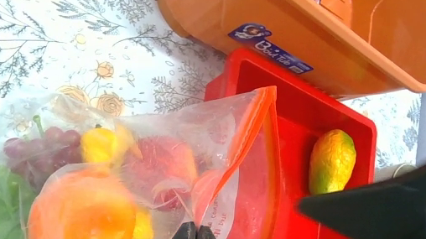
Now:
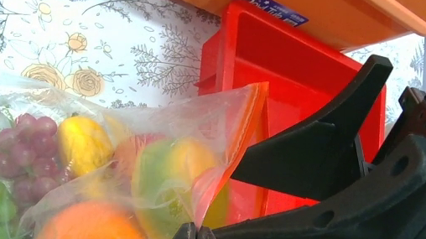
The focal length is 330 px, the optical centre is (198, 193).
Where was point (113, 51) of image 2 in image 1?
[136, 80]
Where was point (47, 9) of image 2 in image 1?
[82, 39]
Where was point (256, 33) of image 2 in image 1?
[265, 75]
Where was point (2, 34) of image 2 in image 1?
[41, 58]
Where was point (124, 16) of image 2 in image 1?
[149, 50]
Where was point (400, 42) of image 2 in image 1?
[398, 95]
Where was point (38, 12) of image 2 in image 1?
[74, 42]
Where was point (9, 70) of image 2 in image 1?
[43, 89]
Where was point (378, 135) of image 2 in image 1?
[372, 177]
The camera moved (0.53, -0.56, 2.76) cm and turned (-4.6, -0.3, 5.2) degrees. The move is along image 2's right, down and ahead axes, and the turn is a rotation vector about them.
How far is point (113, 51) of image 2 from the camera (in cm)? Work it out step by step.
In image 1: (136, 80)
Lens distortion: small
Corrected for the turn = (136, 80) rotated by (4.6, 0.3, -5.2) degrees = (124, 56)
Shift in x = 124 - 113 = 11 px
Pixels from centre = 124 - 198 = -74 px
Depth = (focal length · move right - pixels from centre · move ahead) / shift = (330 · 0.53 - (-74) · 2.76) / 11 = (174.9 - (-204.24)) / 11 = 379.14 / 11 = 34.5 cm
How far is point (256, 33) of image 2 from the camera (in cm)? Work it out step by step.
In image 1: (265, 75)
Lens distortion: small
Corrected for the turn = (265, 75) rotated by (4.6, 0.3, -5.2) degrees = (257, 38)
Shift in y = 38 - 33 = 5 px, too small to triangulate
Estimated depth ≈ 36.0 cm
